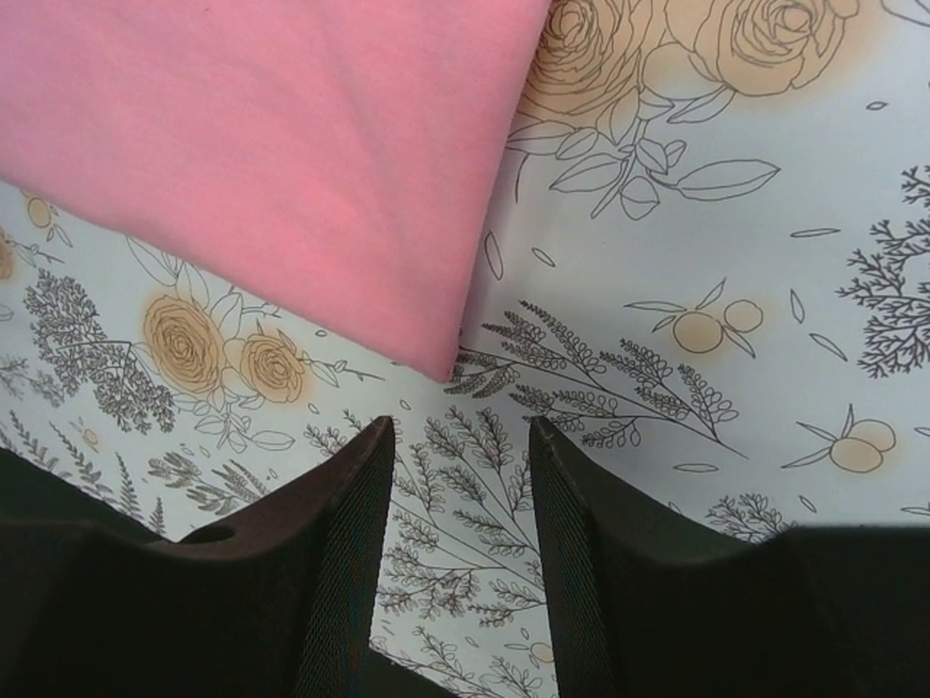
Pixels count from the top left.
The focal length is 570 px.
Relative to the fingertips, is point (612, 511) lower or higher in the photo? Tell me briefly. In the photo, point (612, 511) appears lower than the fingertips.
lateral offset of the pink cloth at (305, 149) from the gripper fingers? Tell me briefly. Something like 4.2 centimeters to the left.
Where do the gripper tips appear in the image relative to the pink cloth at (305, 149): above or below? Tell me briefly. In the image, the gripper tips are below the pink cloth at (305, 149).
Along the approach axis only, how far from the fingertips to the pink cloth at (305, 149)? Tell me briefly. Approximately 5.9 centimeters.
